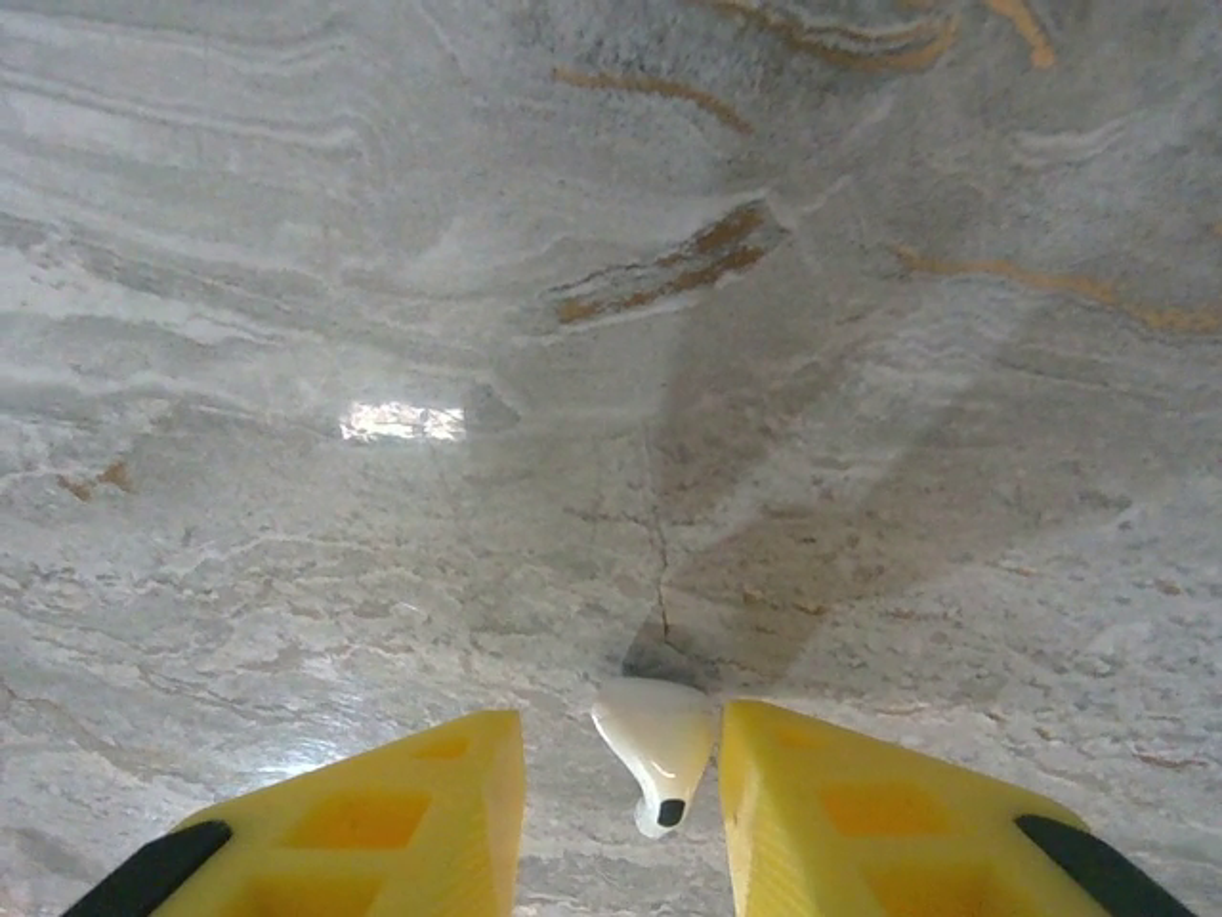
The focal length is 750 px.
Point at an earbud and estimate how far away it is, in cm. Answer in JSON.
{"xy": [655, 725], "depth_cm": 9.8}
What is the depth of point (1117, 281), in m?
0.07
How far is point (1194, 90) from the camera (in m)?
0.06
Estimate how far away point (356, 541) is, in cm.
9.8
